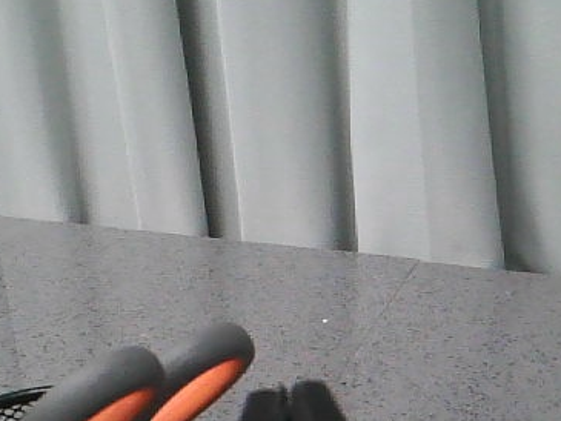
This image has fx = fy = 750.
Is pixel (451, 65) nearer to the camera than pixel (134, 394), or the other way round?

Pixel (134, 394) sits closer.

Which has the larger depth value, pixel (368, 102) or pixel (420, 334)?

My answer is pixel (368, 102).

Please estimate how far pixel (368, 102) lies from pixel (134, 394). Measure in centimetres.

I get 50.9 cm.

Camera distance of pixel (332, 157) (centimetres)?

69.8 cm or so.

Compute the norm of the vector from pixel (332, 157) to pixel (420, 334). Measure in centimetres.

Best guess: 22.5 cm.

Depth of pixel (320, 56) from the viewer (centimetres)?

Maybe 67.5 cm.

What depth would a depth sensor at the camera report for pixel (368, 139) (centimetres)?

65.9 cm or so.

